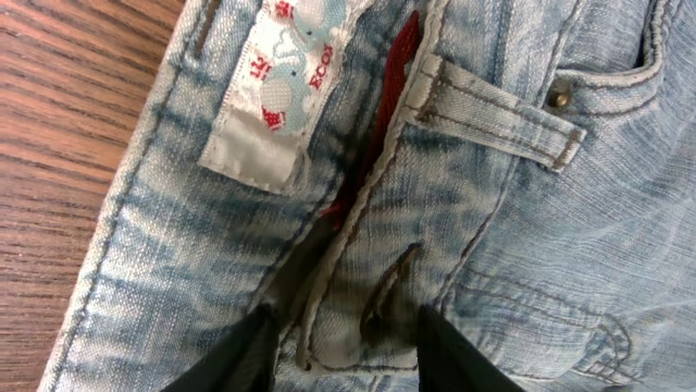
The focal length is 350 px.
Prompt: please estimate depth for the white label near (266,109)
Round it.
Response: roughly 7 centimetres

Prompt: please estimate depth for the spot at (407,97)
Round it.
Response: roughly 7 centimetres

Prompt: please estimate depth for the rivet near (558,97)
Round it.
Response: roughly 9 centimetres

